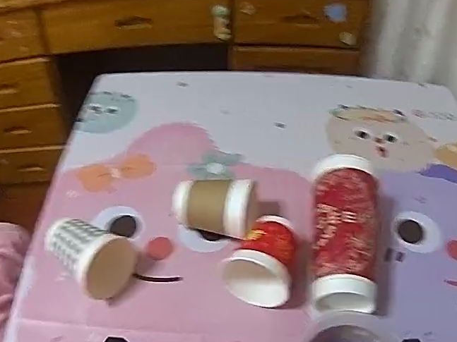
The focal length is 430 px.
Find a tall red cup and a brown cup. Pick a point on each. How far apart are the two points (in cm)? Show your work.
Tall red cup: at (342, 233), depth ≈ 43.8 cm
Brown cup: at (214, 205), depth ≈ 47.1 cm
Gap across the image ≈ 13.8 cm
Depth gap = 47.1 − 43.8 = 3.3 cm
Distance = √(gap across the image² + depth gap²) = √(13.8² + 3.3²) = 14.2 cm
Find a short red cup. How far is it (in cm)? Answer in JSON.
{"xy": [263, 261], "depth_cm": 41.4}
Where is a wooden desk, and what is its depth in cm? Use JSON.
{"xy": [150, 11], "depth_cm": 96.2}
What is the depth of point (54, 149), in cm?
122.1
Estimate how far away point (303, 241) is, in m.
0.517
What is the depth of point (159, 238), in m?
0.505
